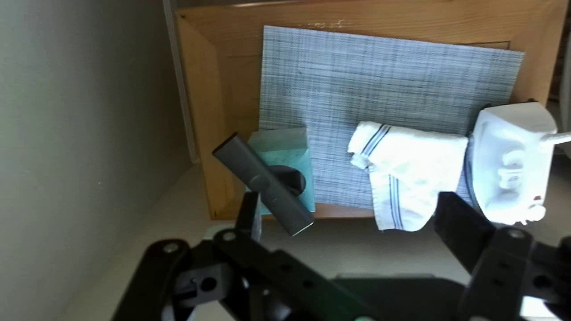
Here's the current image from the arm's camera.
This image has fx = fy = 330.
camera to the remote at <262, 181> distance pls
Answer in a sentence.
The camera sees the remote at <262, 181> at a depth of 50 cm.
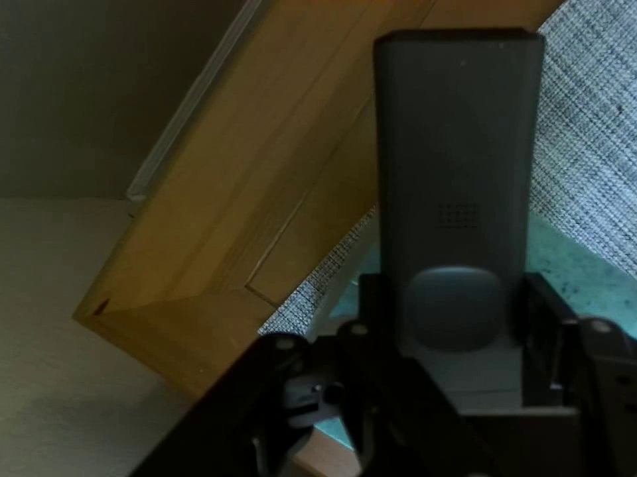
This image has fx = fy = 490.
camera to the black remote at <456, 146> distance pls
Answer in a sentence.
The camera sees the black remote at <456, 146> at a depth of 14 cm.
